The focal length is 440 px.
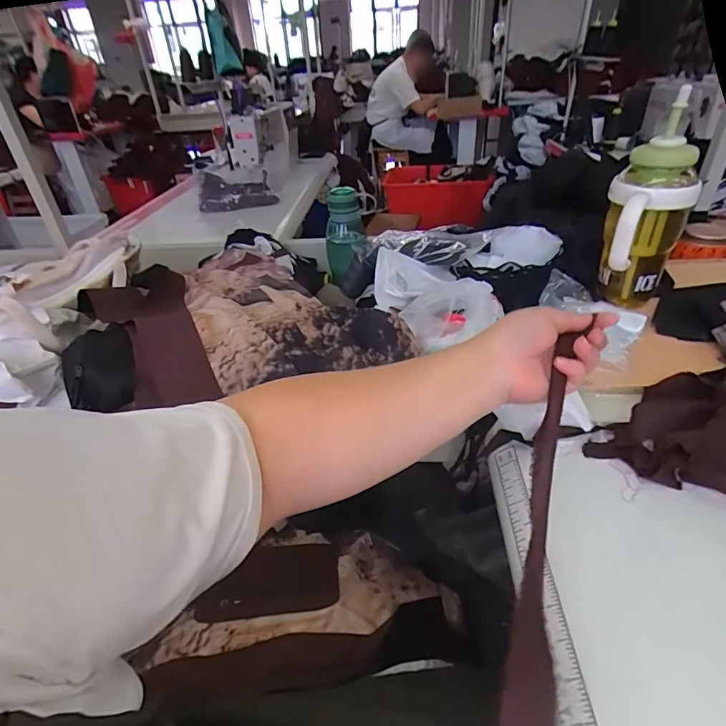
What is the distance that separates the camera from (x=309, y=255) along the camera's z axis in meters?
1.04

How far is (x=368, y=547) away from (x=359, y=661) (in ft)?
0.56

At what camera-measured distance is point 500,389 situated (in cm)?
34.7

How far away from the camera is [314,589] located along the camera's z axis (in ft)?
1.91

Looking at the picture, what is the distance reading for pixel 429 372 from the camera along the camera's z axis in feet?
1.13

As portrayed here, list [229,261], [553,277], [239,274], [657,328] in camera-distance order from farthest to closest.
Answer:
1. [229,261]
2. [239,274]
3. [553,277]
4. [657,328]

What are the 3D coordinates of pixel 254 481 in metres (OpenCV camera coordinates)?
(-0.070, 0.076, 0.281)

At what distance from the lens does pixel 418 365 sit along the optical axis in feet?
1.16

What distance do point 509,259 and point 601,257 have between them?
13.9 cm

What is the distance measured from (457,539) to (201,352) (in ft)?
2.82

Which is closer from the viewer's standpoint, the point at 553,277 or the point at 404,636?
the point at 404,636

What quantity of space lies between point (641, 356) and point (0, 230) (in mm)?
2623

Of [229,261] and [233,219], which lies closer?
[229,261]

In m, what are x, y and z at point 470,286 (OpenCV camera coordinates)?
(0.155, -0.110, 0.629)

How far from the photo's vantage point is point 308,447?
32.3 cm

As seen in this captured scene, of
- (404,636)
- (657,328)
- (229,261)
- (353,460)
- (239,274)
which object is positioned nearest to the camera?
(353,460)

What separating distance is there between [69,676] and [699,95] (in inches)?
73.57

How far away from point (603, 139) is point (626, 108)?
6.31 inches

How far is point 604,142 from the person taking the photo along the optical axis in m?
1.60

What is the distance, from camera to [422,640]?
570mm

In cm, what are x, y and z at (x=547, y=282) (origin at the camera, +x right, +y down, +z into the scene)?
(29.2, -12.7, 69.0)

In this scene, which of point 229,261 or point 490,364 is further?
point 229,261

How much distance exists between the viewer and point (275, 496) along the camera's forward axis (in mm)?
321
